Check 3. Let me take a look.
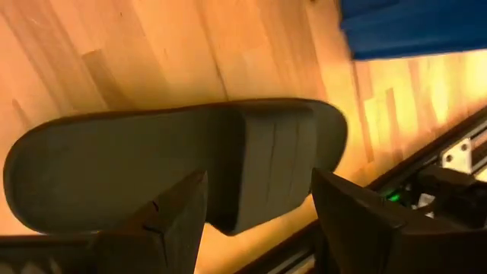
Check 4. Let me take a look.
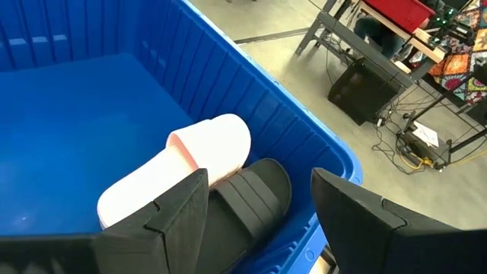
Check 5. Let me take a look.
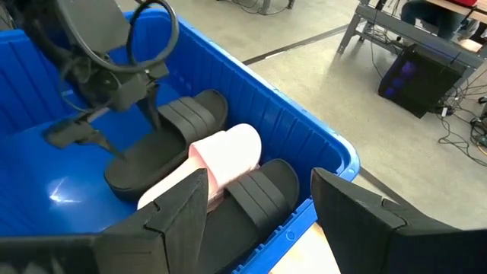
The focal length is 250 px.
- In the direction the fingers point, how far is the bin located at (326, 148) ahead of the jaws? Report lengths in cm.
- 27.1 cm
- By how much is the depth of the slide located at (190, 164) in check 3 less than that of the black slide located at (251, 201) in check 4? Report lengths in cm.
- 15.0 cm
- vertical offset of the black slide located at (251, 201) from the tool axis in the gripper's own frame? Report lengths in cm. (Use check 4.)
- Down 14.4 cm
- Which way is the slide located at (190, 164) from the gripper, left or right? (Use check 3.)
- Left
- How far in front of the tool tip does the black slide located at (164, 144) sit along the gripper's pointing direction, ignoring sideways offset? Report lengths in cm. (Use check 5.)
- 32.4 cm
